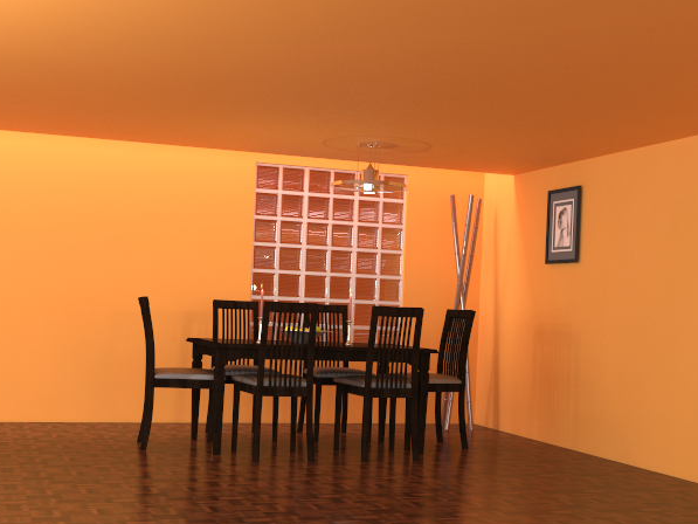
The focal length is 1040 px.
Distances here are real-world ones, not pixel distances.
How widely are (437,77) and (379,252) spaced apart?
3.04m

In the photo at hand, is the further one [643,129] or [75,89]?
[643,129]

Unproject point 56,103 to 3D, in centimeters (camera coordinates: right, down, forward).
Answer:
(-142, -77, 502)

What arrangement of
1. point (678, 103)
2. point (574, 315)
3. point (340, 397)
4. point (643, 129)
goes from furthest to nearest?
point (574, 315) > point (340, 397) > point (643, 129) > point (678, 103)

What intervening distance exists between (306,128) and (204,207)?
1484 millimetres

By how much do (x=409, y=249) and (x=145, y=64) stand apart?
337cm

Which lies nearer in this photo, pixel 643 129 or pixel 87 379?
pixel 643 129

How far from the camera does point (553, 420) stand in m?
6.34

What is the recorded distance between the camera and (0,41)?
3.83 metres

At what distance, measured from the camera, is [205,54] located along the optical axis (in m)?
3.92

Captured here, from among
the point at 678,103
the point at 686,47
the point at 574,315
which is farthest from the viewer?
the point at 574,315

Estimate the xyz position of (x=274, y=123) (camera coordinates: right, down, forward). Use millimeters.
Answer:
(-385, -710, 5349)

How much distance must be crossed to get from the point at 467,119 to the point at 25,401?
3231mm

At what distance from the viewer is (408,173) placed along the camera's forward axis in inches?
283

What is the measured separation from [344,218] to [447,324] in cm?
123

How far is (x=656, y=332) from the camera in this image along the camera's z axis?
5.45m

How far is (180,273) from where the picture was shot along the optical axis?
6.64 m

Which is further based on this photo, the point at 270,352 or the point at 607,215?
the point at 607,215

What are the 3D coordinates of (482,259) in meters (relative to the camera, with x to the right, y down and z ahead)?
(0.94, -0.02, 7.36)

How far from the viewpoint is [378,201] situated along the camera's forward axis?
713 centimetres

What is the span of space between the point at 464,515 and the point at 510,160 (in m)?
2.89

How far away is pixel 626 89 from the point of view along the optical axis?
4.27m

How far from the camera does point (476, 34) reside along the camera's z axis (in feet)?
11.5
